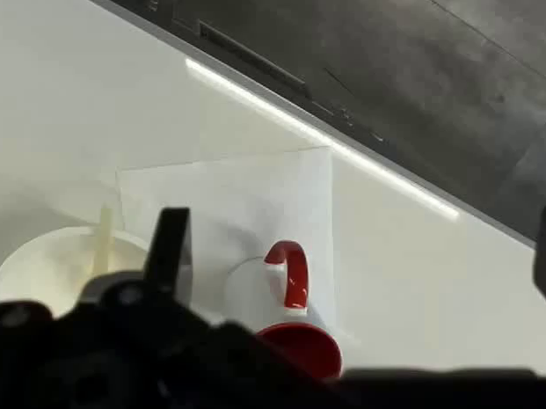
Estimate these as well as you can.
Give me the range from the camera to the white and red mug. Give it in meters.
0.494 meters
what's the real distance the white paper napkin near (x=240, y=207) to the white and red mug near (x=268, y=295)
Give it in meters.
0.088 meters
